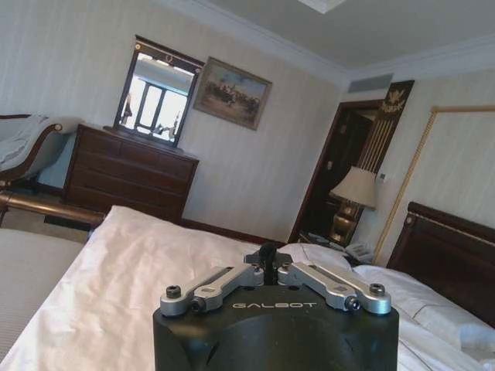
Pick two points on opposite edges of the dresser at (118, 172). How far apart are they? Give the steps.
Physical size ≈ 109.9 cm
Edges: (71, 161), (189, 189)
Size in the image = √((189 − 71)² + (189 − 161)²) = 121 px
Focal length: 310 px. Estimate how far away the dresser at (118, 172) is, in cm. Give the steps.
Distance = focal length × physical size / size in the image = 310 × 109.9 / 121 = 281.6 cm
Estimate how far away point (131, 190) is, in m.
2.95
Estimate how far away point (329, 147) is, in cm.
373.6
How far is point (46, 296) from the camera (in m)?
1.07
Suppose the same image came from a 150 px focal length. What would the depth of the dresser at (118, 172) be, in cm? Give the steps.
Distance = focal length × physical size / size in the image = 150 × 109.9 / 121 = 136.2 cm
